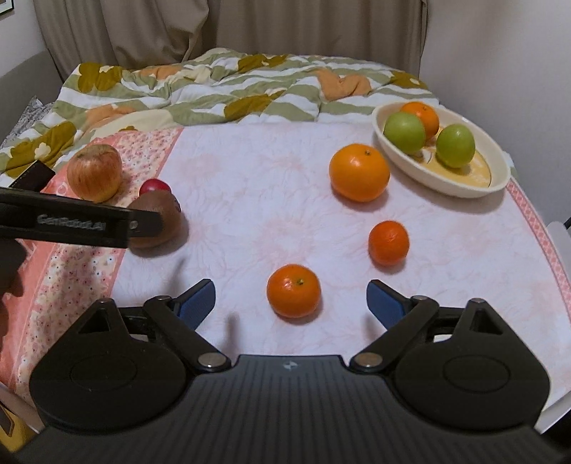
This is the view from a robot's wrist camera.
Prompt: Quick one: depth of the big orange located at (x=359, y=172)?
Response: 22.8 centimeters.

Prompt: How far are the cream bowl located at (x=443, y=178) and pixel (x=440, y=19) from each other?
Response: 119.8 centimeters.

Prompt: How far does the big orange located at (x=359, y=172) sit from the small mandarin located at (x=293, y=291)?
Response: 12.2 centimeters.

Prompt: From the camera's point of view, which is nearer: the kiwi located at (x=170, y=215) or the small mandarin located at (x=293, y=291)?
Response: The small mandarin.

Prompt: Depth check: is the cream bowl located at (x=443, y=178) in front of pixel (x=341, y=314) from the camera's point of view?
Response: No.

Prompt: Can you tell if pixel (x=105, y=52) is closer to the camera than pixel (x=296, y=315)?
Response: No.

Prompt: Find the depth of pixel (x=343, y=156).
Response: 23.7 centimeters.

